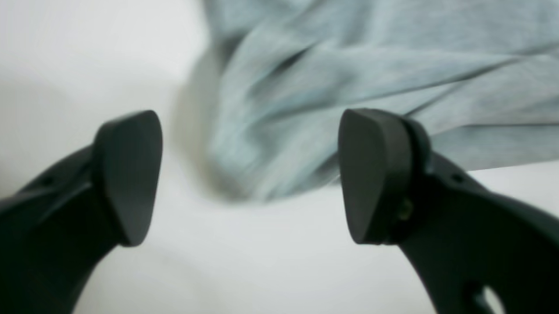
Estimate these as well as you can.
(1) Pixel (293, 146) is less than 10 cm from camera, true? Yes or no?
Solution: no
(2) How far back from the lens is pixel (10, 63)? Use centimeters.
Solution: That's 17.8 cm.
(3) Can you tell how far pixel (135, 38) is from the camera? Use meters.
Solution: Depth: 0.188 m.
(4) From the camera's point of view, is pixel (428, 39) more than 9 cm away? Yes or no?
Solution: yes
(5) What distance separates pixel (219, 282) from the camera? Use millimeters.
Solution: 213 mm from the camera.
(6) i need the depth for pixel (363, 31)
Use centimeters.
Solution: I'd say 21.3 cm.
